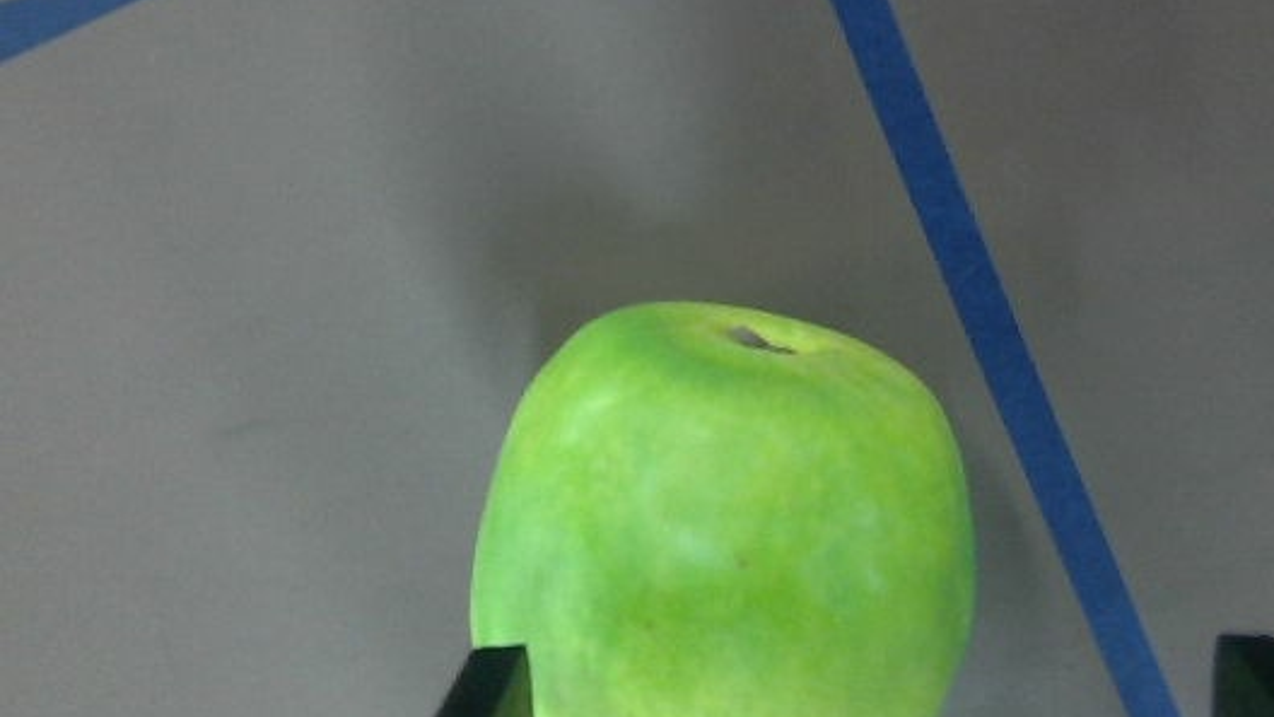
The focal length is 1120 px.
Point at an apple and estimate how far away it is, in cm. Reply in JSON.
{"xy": [727, 556], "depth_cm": 15.6}
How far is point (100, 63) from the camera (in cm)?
20.8
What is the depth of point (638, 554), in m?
0.158
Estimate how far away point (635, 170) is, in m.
0.213
